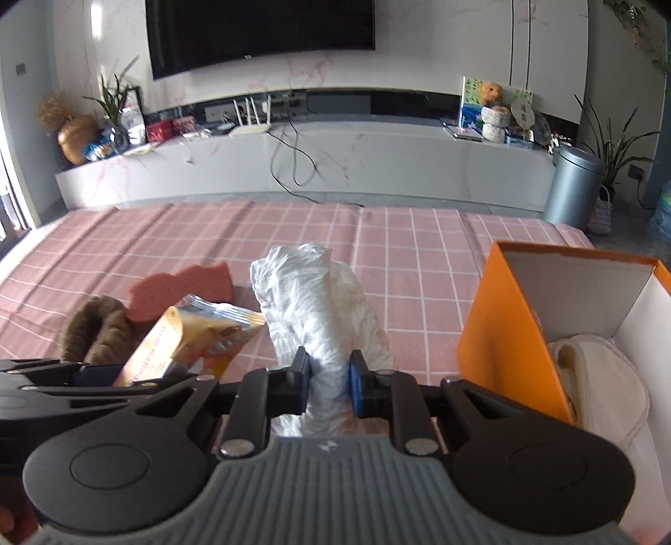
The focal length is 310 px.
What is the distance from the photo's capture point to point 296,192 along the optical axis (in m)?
1.483

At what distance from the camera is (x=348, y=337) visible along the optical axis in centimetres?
13.8

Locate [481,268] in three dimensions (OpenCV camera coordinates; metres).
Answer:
(0.179, -0.020, 0.349)

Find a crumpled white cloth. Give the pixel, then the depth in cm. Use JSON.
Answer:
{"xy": [319, 301], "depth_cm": 13.6}

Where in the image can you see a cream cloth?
(599, 381)

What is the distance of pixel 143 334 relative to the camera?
0.270 metres

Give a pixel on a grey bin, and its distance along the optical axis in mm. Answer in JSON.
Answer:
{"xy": [575, 184], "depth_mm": 1003}

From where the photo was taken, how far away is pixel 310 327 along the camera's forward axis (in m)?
0.132

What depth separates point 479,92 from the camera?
1.184 m

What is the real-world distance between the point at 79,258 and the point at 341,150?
3.841 ft

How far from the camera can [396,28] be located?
43.08 inches

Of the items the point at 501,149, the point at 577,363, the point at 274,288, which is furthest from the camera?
the point at 501,149

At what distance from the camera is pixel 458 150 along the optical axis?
1233mm

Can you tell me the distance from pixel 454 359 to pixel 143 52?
215.7 centimetres

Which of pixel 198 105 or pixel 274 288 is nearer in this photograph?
pixel 274 288

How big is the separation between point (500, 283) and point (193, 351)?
7.38 inches

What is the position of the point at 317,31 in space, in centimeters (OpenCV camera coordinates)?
(-7.1, -115.6, 108.6)

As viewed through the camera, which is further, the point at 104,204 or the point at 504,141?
the point at 104,204

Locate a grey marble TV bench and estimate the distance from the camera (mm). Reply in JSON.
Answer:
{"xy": [335, 159], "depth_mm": 1356}

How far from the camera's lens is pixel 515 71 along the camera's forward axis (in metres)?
1.098

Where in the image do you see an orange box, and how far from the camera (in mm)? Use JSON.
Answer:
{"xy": [503, 335], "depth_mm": 166}

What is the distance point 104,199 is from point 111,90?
2.486 feet
